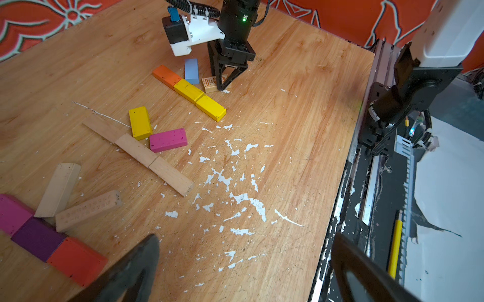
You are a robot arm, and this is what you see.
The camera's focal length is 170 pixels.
claw alignment to the red block near (81, 263) (centimetres; use signs: + is right and down) = -20.9, +13.6
TCP to the red block near (81, 263) along tool axis (centimetres) = 6.7
